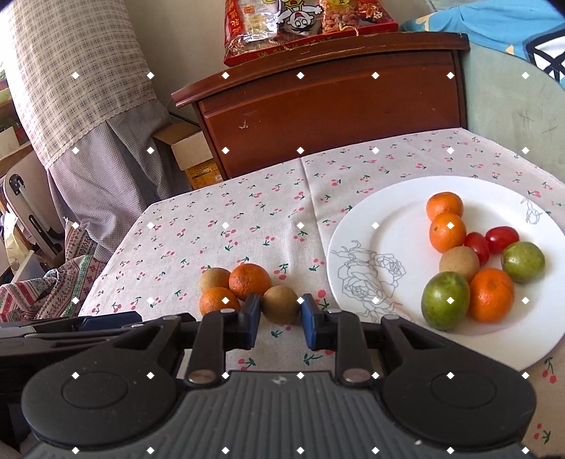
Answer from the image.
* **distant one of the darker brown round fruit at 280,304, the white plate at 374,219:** the white plate
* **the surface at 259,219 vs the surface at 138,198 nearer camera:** the surface at 259,219
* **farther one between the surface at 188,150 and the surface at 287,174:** the surface at 188,150
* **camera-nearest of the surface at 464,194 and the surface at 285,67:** the surface at 464,194
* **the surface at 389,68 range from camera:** 31 centimetres
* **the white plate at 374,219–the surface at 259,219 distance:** 13 centimetres
